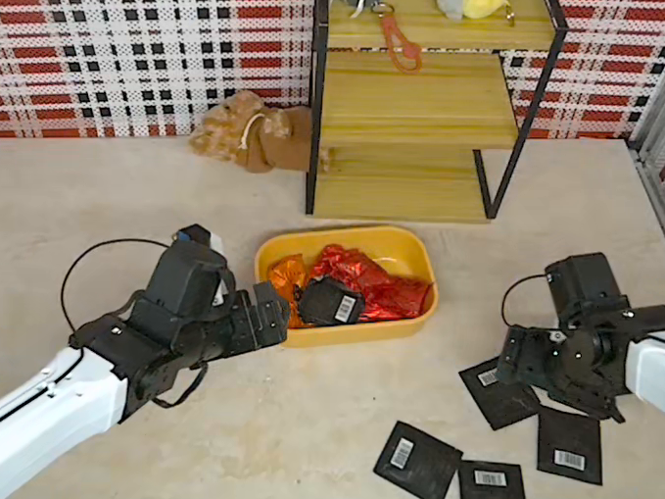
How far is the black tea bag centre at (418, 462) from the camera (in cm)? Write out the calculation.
Edge pixels: (383, 445), (452, 480)
True span ≈ 9.2 cm
Span in the image = sqrt((452 - 383)^2 + (480 - 445)^2) = 77 px
Focal length ≈ 720 px
Depth = focal length * true span / span in the image = 720 * 9.2 / 77 = 86.0 cm
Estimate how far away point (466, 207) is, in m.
1.135
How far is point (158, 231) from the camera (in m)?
1.129
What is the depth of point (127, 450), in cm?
90.0
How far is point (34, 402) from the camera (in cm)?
52.7
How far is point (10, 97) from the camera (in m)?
1.228
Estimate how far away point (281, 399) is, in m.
0.939
